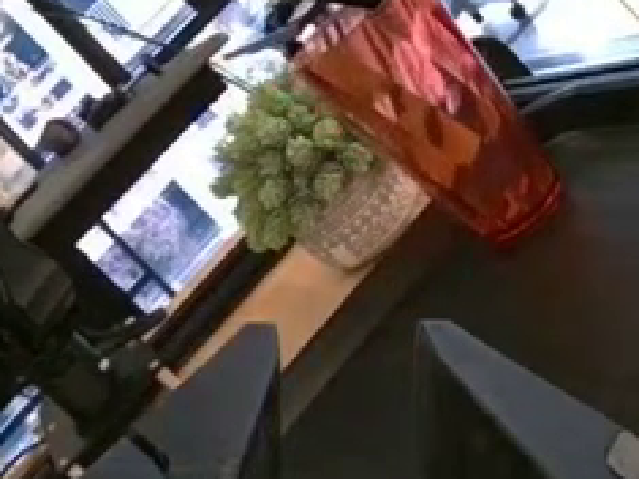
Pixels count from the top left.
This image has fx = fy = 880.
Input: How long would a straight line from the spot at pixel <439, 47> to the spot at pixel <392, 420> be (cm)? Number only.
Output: 20.2
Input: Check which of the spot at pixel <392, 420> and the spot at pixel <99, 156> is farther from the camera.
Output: spot at pixel <99, 156>
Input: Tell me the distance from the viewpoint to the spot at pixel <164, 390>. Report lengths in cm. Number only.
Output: 75.9
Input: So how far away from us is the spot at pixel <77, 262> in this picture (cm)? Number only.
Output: 116.5
